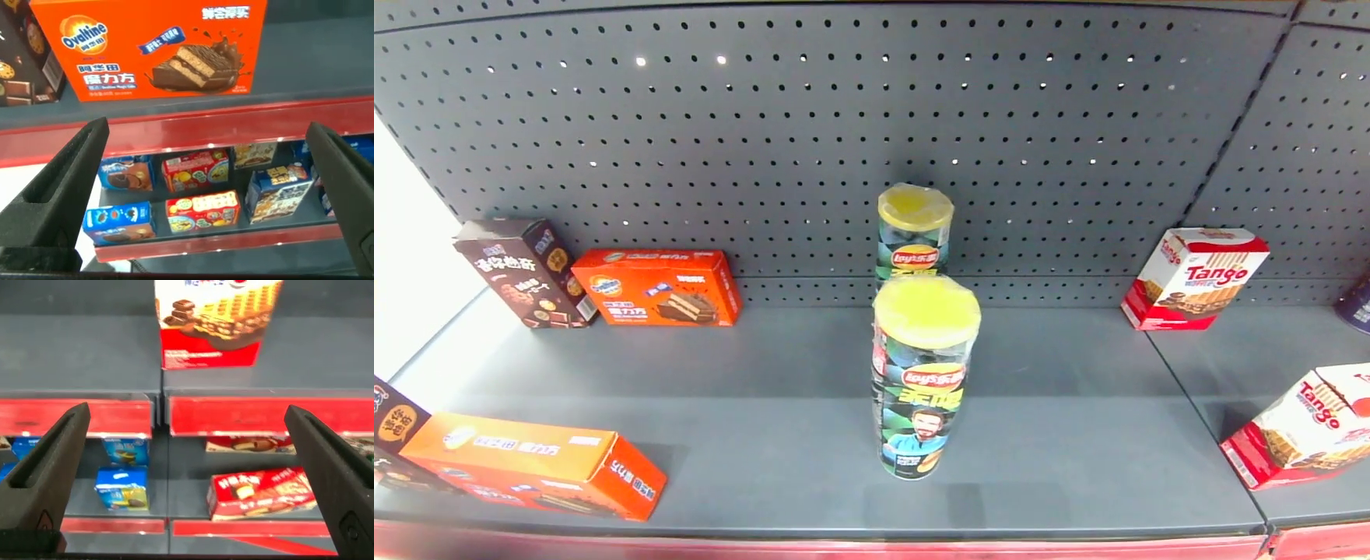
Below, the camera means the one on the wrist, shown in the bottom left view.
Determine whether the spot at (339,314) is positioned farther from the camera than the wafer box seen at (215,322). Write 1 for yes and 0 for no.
1
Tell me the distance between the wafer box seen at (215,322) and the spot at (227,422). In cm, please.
9.4 centimeters
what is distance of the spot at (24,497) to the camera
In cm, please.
6.9 centimeters
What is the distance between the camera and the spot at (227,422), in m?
0.253 meters
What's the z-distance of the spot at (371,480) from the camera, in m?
0.085 meters
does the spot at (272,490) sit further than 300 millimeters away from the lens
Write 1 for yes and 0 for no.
1
